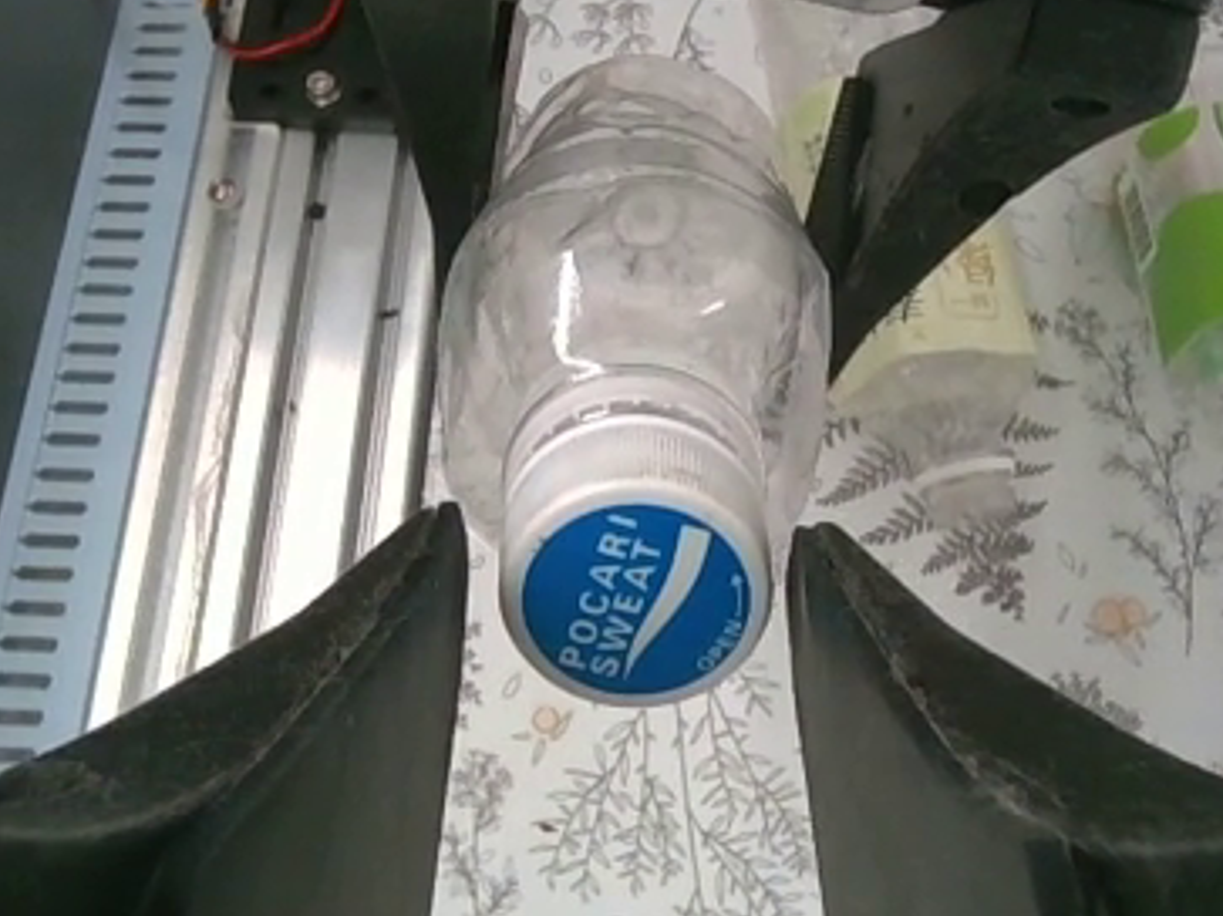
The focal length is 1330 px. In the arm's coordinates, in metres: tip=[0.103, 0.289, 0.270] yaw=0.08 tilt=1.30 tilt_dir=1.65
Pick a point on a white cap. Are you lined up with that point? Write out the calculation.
White cap: pixel (638, 516)
Going straight down, the gripper lands at: (624, 548)
Offset right in the picture ≈ 0.002 m
Offset up in the picture ≈ -0.001 m
Picture right, in the arm's axes = (cos(yaw), sin(yaw)) = (cos(0.08), sin(0.08)) = (0.997, 0.080)
Picture up, in the arm's axes = (-sin(yaw), cos(yaw)) = (-0.080, 0.997)
Move = offset right × picture right + offset up × picture up = 0.002 × (0.997, 0.080) + (-0.001) × (-0.080, 0.997) = (0.002, -0.001) m
Goal = tip + move = (0.103, 0.289) + (0.002, -0.001) = (0.105, 0.288) m
Distance to move = √(0.002² + (-0.001)²) = 0.002 m
Lined up (within 0.02 m)? 0.002 < 0.02, so yes
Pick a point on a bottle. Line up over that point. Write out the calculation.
Bottle: pixel (638, 291)
Going straight down, the gripper lands at: (624, 548)
Offset right in the picture ≈ 0.002 m
Offset up in the picture ≈ 0.036 m
Picture right, in the arm's axes = (cos(yaw), sin(yaw)) = (cos(0.08), sin(0.08)) = (0.997, 0.080)
Picture up, in the arm's axes = (-sin(yaw), cos(yaw)) = (-0.080, 0.997)
Move = offset right × picture right + offset up × picture up = 0.002 × (0.997, 0.080) + 0.036 × (-0.080, 0.997) = (-0.001, 0.036) m
Goal = tip + move = (0.103, 0.289) + (-0.001, 0.036) = (0.102, 0.325) m
Distance to move = √((-0.001)² + 0.036²) = 0.036 m
Already lined up (within 0.02 m)? 0.036 ≥ 0.02, so no
